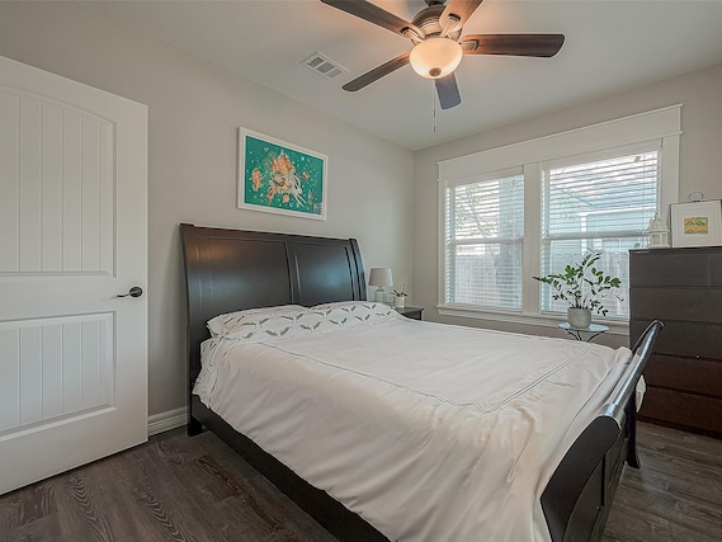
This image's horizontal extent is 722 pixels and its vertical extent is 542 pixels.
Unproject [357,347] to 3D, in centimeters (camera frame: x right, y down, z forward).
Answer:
(-2, 44, 199)

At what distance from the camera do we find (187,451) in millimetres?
2128

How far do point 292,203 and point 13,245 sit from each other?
183cm

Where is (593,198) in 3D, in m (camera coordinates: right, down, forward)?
(2.12, -0.66, 3.09)

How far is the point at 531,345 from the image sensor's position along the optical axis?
2.04 m

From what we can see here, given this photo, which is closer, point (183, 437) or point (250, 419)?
point (250, 419)

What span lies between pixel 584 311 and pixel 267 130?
305cm

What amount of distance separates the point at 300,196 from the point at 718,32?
3.15 m

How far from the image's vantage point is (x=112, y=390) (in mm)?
2064

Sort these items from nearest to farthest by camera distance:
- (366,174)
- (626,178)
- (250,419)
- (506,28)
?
(250,419)
(506,28)
(626,178)
(366,174)

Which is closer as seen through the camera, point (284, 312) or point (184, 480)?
point (184, 480)

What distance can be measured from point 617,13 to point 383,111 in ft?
6.00

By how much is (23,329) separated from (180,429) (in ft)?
3.67

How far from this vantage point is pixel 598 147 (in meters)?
3.01

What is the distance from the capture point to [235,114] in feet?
9.03

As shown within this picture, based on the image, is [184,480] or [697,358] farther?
[697,358]

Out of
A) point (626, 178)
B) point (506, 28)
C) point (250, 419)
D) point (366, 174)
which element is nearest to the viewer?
point (250, 419)

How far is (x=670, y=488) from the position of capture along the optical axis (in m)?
1.74

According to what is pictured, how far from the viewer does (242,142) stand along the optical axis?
109 inches

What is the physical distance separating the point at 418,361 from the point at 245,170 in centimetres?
207

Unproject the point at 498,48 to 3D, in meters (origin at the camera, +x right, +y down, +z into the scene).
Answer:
(0.74, -1.19, 1.84)

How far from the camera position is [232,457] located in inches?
81.0

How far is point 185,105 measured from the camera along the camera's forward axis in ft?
8.20
